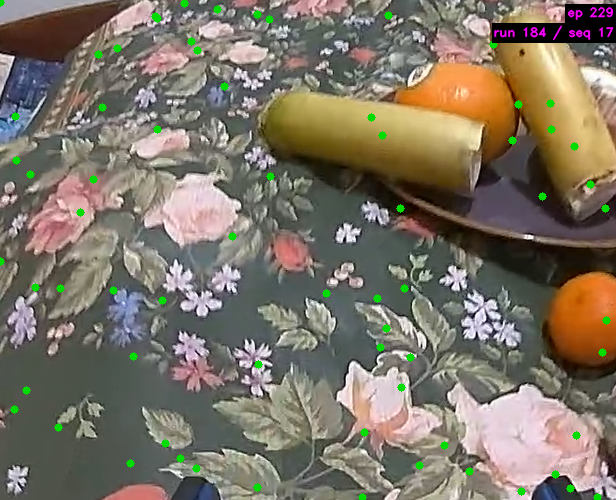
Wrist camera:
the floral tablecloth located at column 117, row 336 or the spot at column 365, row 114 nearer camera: floral tablecloth located at column 117, row 336
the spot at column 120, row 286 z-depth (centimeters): 21.8
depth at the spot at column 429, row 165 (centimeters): 24.3
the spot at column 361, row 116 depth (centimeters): 25.9
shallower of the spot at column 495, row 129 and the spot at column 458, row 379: spot at column 458, row 379
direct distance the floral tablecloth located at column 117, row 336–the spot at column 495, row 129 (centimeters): 19.9
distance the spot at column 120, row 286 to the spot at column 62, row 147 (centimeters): 14.7
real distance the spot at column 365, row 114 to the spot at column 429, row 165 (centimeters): 4.0
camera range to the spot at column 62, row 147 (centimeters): 32.0
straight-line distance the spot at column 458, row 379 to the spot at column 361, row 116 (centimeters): 12.7
